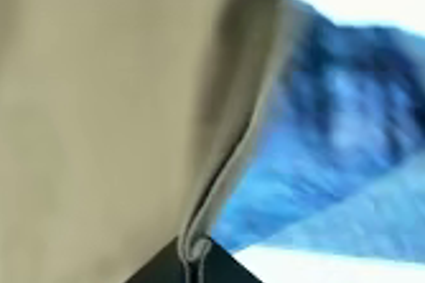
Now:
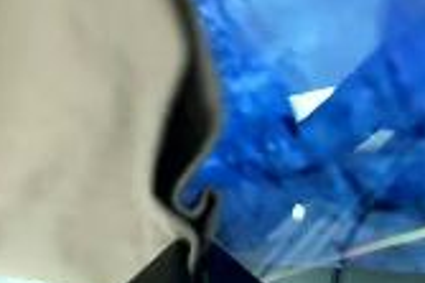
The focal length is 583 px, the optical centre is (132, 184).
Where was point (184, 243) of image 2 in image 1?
on the gripper
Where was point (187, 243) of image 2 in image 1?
on the gripper
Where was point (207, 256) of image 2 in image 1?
on the gripper
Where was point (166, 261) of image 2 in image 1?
on the gripper
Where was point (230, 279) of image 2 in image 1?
on the gripper
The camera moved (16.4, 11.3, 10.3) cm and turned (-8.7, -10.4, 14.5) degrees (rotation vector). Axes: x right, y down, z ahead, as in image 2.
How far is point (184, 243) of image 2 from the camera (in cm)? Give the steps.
Match in image 1: it moves with the camera, so can't triangulate
Depth by eye ≈ 15.9 cm
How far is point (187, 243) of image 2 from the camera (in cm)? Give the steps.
Match in image 1: it moves with the camera, so can't triangulate
Depth by eye ≈ 15.9 cm
